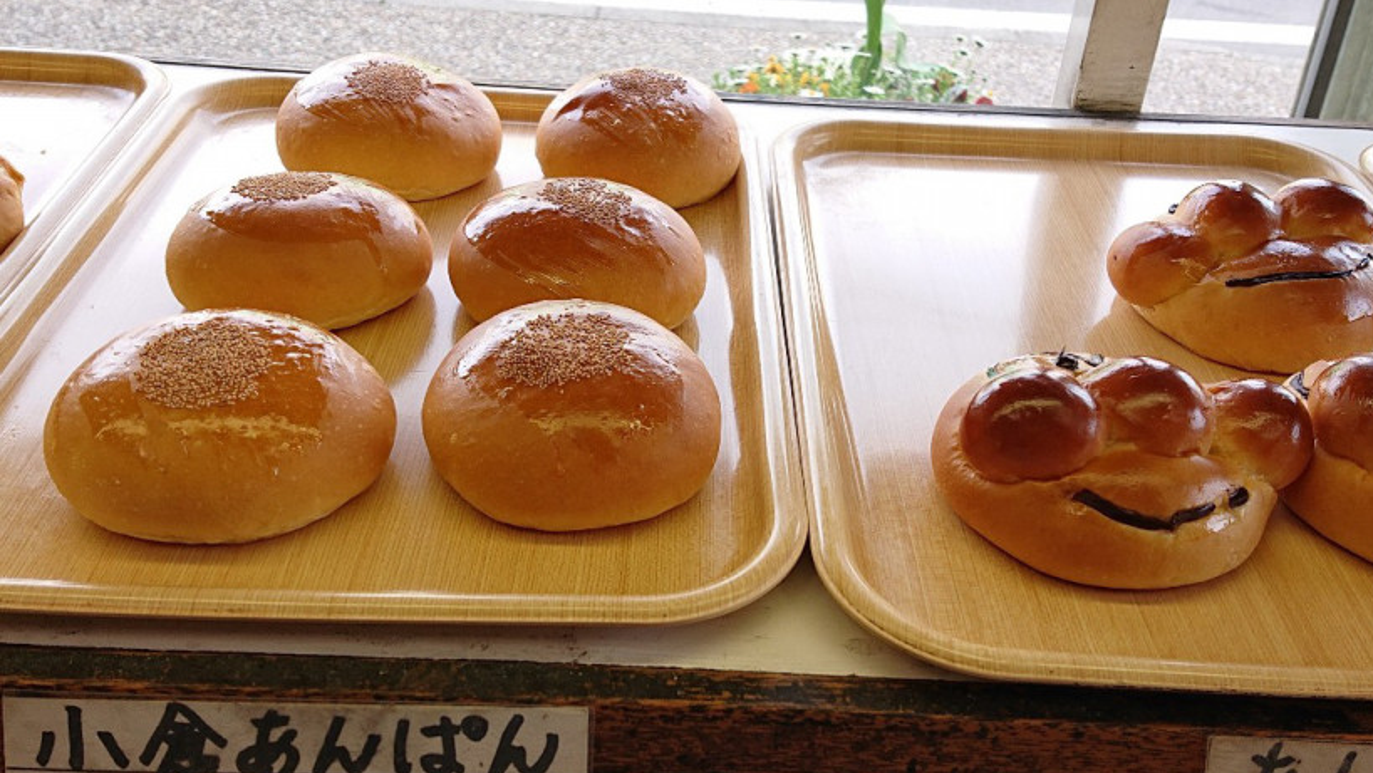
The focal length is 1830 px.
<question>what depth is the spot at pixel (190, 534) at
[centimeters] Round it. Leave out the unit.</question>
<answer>50</answer>
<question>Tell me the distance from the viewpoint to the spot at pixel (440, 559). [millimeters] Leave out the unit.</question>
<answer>507</answer>
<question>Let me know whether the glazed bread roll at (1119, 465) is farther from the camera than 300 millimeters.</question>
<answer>yes</answer>
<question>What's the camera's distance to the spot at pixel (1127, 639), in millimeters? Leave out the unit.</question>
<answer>496</answer>
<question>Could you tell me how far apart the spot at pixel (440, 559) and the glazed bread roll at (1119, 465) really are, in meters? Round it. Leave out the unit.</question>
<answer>0.19</answer>
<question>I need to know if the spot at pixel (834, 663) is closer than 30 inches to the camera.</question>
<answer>yes</answer>
